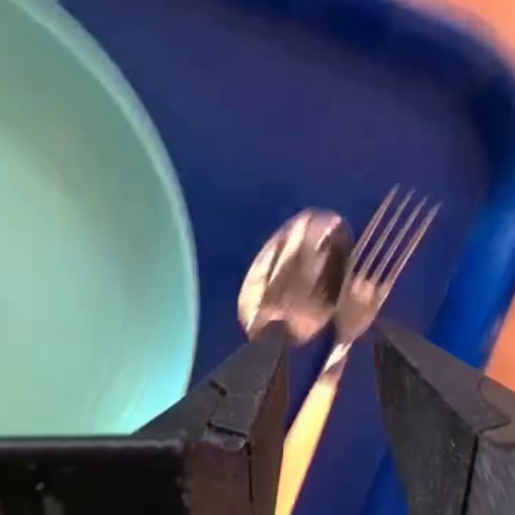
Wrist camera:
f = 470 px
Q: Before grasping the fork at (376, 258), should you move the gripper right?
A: Yep.
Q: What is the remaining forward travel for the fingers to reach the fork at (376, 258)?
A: Around 10.4 cm.
